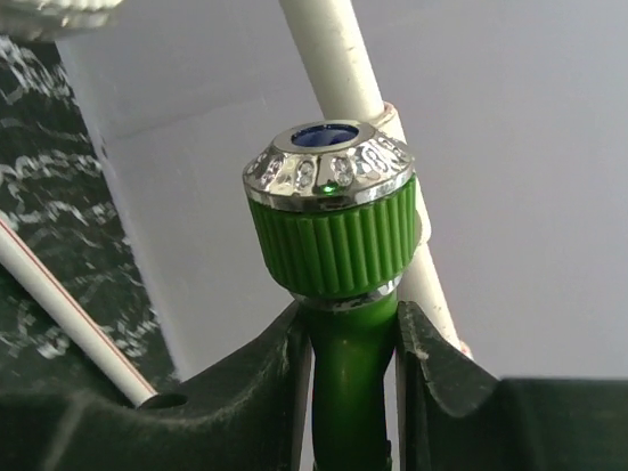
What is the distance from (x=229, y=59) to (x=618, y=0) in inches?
19.15

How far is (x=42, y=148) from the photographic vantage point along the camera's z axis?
0.601 meters

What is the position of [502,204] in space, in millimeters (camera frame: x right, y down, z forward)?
(244, -40, 616)

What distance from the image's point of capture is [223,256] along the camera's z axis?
693 mm

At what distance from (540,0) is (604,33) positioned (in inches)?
3.47

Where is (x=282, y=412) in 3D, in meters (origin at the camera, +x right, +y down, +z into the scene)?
(-0.006, 0.032, 0.089)

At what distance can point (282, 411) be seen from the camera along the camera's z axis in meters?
0.089

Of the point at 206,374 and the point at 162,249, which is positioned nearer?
the point at 206,374

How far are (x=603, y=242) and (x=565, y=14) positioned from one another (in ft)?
0.945

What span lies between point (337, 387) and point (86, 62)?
2.289 ft

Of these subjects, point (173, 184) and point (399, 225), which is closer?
point (399, 225)

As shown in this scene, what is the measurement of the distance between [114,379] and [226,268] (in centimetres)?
19.8

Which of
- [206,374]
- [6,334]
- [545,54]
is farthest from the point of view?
[545,54]

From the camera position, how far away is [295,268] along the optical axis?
106 millimetres

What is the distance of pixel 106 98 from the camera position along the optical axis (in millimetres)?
695

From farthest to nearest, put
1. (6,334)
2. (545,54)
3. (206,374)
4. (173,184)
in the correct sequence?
(173,184) > (545,54) > (6,334) > (206,374)

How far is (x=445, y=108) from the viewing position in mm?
615

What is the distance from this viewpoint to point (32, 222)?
552 mm

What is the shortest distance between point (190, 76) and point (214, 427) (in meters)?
0.671

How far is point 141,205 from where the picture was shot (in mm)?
703

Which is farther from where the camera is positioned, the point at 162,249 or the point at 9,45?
the point at 162,249

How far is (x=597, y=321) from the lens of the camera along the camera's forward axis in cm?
60.9

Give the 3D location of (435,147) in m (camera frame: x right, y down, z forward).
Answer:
(0.157, -0.112, 0.623)
